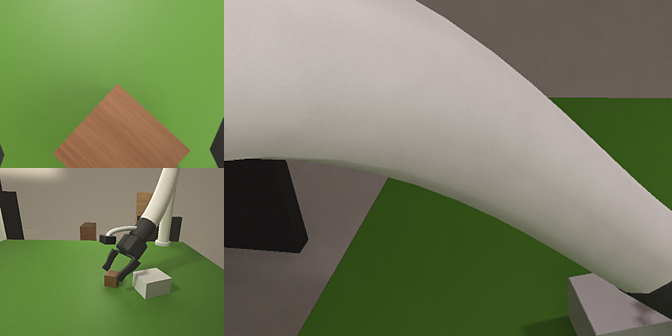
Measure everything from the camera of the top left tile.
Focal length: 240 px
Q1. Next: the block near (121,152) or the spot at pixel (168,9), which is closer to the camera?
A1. the block near (121,152)

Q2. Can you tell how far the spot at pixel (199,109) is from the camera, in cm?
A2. 13.8 cm

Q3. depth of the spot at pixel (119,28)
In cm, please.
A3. 14.3 cm

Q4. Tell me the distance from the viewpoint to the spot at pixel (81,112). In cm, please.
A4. 13.9 cm

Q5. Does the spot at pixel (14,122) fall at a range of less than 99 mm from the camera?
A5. nope

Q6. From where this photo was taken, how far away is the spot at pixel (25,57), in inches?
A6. 5.6 in

